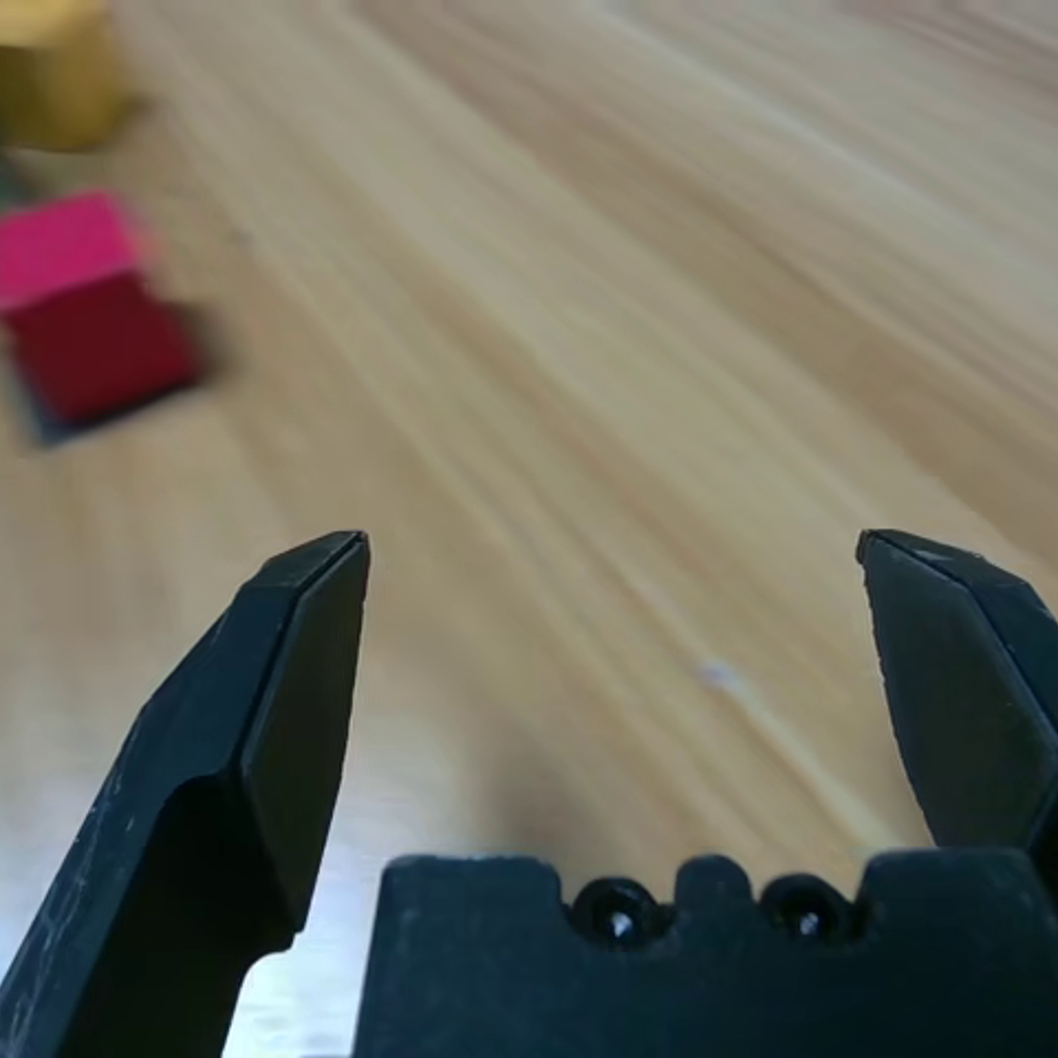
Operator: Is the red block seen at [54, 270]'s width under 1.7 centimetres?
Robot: No.
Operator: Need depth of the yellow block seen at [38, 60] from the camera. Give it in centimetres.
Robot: 29.0 centimetres.
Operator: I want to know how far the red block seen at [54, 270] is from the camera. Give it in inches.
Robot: 8.2 inches.
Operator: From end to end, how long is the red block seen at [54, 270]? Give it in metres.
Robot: 0.054 metres.
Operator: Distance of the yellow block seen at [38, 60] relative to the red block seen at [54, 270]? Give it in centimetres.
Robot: 13.6 centimetres.
